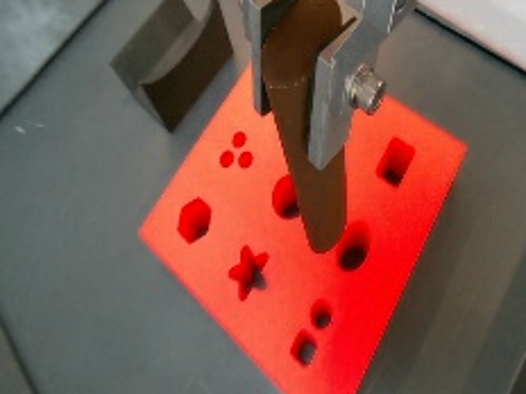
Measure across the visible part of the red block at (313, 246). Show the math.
Real size ≈ 23.2 cm
Edge pixels: (173, 180), (403, 289)
Size in pixels = √((403 - 173)² + (289 - 180)²) = 255 px
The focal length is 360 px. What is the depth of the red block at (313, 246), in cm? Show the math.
Distance = focal length · real size / size in pixels = 360 · 23.2 / 255 = 32.8 cm
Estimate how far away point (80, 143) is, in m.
0.47
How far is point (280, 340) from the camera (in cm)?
29.6
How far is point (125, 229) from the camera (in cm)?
41.3
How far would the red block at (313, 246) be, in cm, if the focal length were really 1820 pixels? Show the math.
Distance = focal length · real size / size in pixels = 1820 · 23.2 / 255 = 165.6 cm
